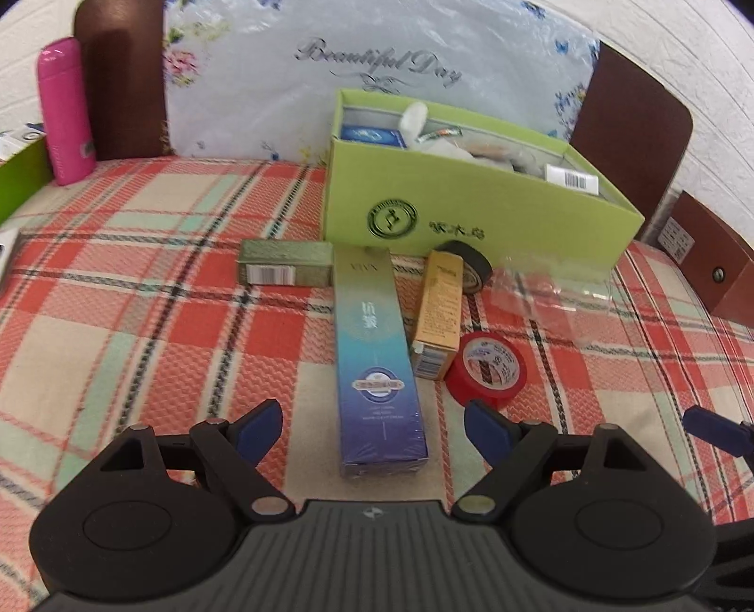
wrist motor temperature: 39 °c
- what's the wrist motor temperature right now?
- the wrist motor is at 39 °c.
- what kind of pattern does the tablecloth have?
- plaid
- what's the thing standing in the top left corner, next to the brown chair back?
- a pink bottle-like container
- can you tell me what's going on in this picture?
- a gripper is reaching over a table with a checked cloth, where small boxes and tape rolls sit in front of an open green box full of odds and ends.
- Say which is nearer to the lens: the long blue box at x=375, y=358 or the black tape roll at x=467, y=269.
- Should be the long blue box.
